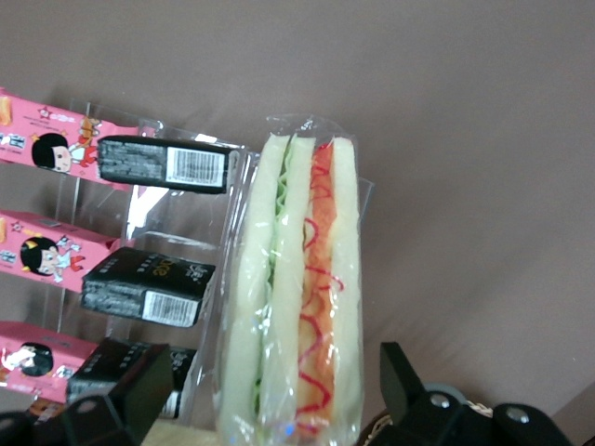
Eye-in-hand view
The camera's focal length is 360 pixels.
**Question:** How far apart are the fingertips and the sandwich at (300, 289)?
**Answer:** 2.9 centimetres

